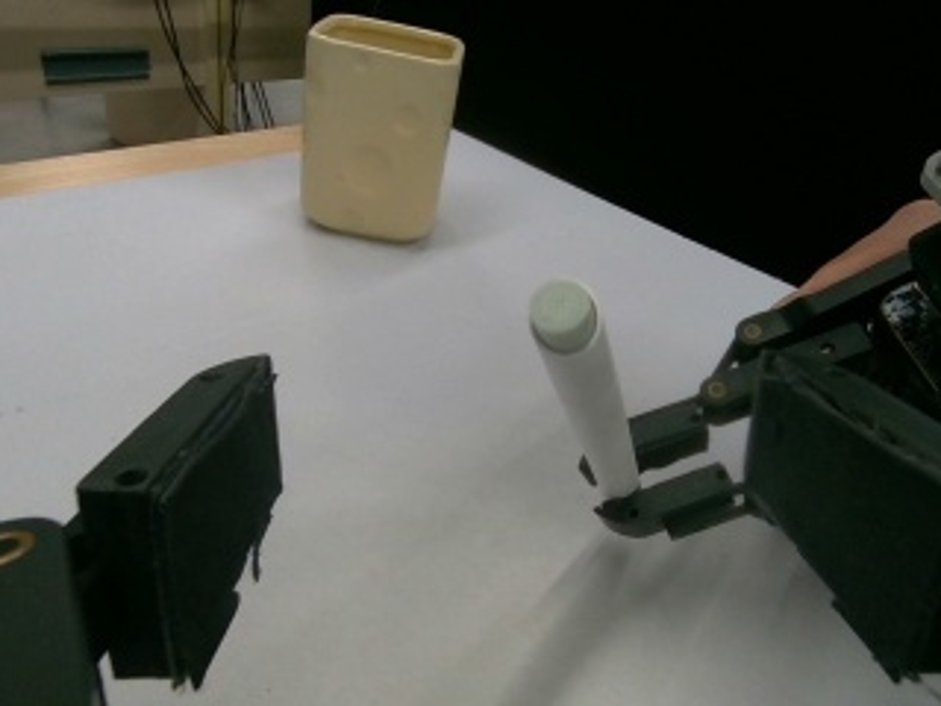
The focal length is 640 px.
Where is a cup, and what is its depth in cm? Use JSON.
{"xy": [383, 66], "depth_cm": 32.5}
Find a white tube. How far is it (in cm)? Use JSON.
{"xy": [566, 316], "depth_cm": 10.8}
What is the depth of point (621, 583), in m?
0.22
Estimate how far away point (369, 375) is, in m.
0.29
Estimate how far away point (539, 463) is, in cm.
26.5
